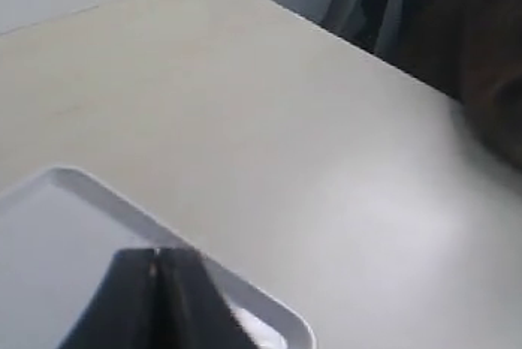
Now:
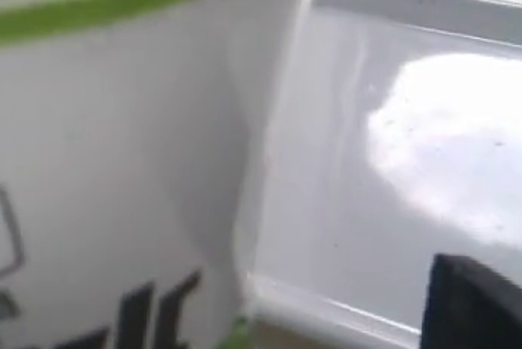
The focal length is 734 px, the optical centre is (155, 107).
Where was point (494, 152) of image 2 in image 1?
hidden
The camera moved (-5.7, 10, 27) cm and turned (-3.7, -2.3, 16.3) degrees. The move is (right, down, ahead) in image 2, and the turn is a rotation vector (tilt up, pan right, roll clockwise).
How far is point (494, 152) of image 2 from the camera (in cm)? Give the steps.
In image 1: hidden, so can't triangulate
Depth by eye ≈ 24.6 cm
